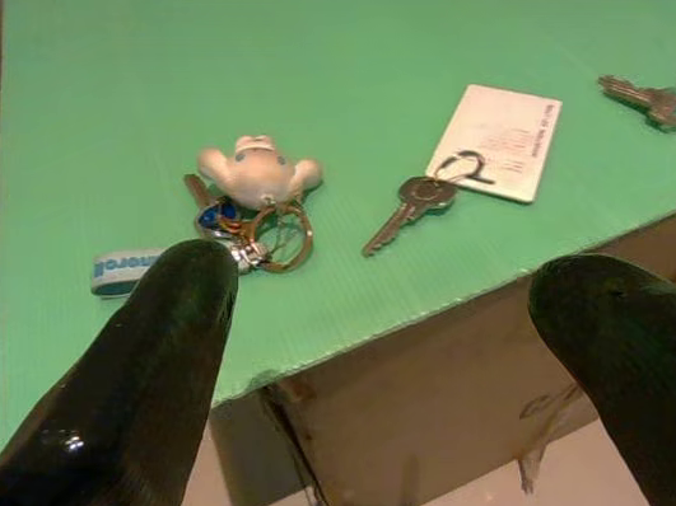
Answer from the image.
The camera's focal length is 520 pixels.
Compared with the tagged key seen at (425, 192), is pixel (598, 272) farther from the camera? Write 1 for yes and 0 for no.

0

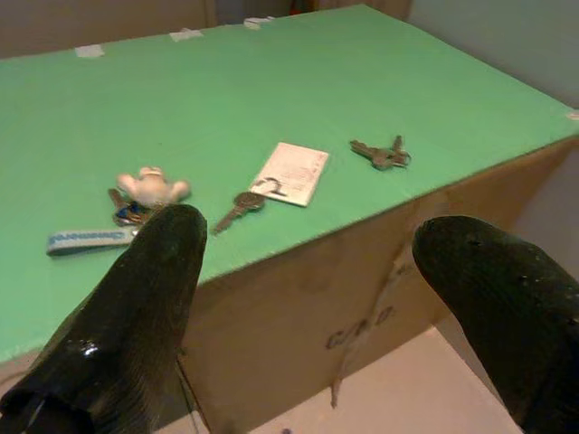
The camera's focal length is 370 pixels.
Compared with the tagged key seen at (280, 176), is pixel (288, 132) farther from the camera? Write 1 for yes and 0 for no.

1

